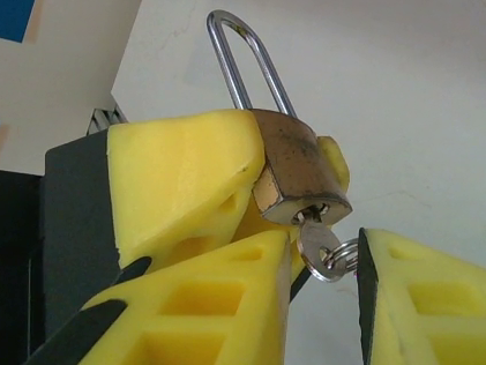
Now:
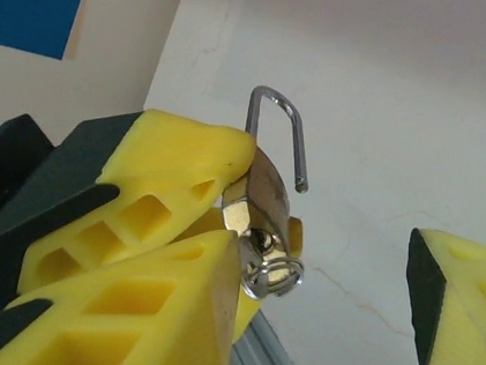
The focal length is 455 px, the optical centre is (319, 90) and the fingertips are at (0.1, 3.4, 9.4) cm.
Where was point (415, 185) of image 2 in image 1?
[394, 164]
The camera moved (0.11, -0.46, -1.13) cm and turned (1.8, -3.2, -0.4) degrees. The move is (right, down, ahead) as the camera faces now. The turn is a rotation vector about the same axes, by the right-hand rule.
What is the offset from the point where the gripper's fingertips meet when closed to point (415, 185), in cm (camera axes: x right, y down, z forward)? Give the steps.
Match in image 1: (394, 164)
Lens distortion: small
Without the rotation = (394, 164) rotated by (-1.8, 3.2, 0.4) degrees = (420, 180)
Disparity in x = 420 - 415 = 5 px, too small to triangulate
Depth ~ 26.4 cm
Right of the camera = (x - centre x) * depth / focal length = (415 - 319) * 26.4 / 455 = 5.6 cm
Down from the camera = (y - centre y) * depth / focal length = (185 - 90) * 26.4 / 455 = 5.5 cm
Offset = (right, down, depth) - fingertips = (5.6, 5.5, 26.4) - (0.1, 3.4, 9.4) = (5.5, 2.1, 17.0) cm
Between the fingers? no
